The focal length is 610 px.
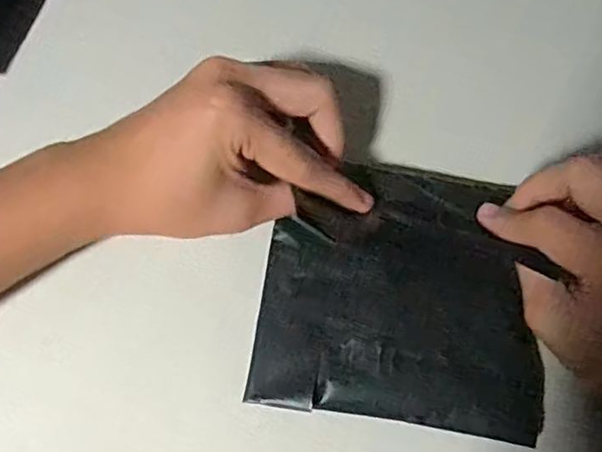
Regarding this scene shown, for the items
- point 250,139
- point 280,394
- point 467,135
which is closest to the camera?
point 250,139

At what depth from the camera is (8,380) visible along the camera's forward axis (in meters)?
0.295

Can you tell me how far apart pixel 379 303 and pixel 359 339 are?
0.067 ft

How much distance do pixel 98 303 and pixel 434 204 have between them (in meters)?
0.180

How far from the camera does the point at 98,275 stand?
1.021 feet

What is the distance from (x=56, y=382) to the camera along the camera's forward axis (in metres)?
0.301

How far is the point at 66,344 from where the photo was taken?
0.305m

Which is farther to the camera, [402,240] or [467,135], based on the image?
[467,135]

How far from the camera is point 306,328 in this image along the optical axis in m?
0.303

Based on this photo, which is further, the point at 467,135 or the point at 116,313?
the point at 467,135

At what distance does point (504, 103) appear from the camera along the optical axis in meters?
0.522

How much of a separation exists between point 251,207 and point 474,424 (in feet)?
0.496

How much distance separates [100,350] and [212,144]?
4.91 inches

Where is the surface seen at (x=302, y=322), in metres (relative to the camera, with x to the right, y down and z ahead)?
(0.001, 0.048, 0.304)

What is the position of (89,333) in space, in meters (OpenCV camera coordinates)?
(-0.107, 0.054, 0.308)

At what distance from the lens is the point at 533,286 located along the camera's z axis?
12.01 inches

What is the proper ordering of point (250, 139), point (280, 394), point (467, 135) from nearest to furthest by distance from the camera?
point (250, 139)
point (280, 394)
point (467, 135)

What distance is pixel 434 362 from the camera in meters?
0.300

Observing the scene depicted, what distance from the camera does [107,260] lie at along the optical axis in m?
0.312

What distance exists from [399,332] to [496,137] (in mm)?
280

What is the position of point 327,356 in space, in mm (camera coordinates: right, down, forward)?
(13, 64, 298)

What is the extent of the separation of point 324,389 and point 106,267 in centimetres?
12.7

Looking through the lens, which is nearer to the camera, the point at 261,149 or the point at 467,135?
the point at 261,149
